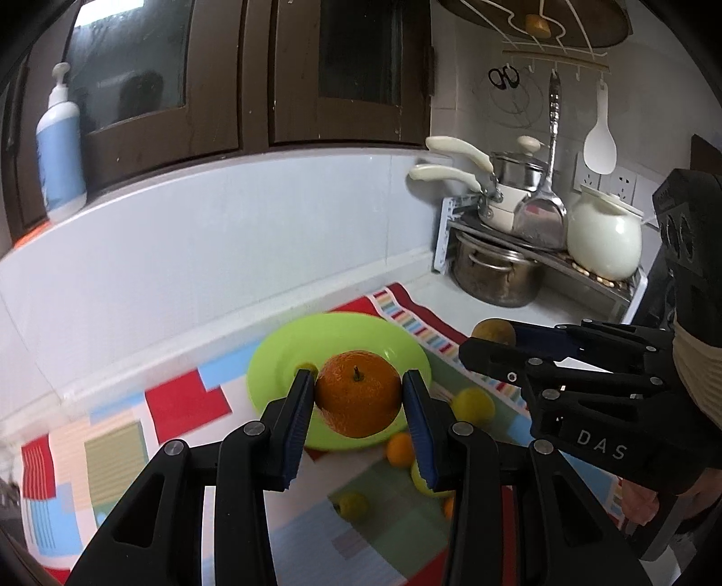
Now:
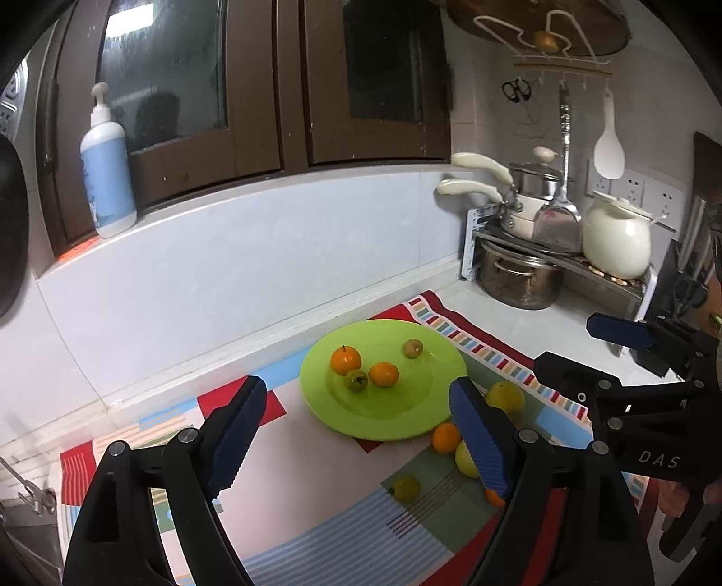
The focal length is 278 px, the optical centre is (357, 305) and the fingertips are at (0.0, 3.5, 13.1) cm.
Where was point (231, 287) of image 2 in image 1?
[179, 273]
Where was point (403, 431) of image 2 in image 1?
[353, 439]
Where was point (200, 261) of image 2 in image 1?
[147, 245]
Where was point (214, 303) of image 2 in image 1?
[162, 290]
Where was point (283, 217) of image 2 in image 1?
[238, 198]
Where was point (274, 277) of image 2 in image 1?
[224, 263]
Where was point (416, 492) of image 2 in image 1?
[366, 510]
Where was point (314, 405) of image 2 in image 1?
[260, 404]
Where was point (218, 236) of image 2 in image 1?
[169, 218]
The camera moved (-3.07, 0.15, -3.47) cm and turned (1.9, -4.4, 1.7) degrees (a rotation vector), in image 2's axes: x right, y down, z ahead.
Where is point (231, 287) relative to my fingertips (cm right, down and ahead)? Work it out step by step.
Same point in image 1: (179, 273)
Lens distortion: too large to triangulate
Depth ≈ 32.7 cm
Right of the camera ≈ -16.1 cm
Down from the camera ≈ -2.4 cm
From the fingertips = (right, down, depth) - fingertips = (-16.1, -2.4, 32.7) - (0.0, 3.5, 13.1) = (-16.1, -5.9, 19.6) cm
Between the fingers? no
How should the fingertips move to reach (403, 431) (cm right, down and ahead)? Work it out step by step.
Same point in image 1: (353, 439)
Lens distortion: too large to triangulate
Depth ≈ 27.9 cm
Right of the camera ≈ 5.0 cm
Down from the camera ≈ 13.8 cm
From the fingertips = (right, down, depth) - fingertips = (5.0, 13.8, 27.9) - (0.0, 3.5, 13.1) = (5.0, 10.3, 14.8) cm
Between the fingers? no
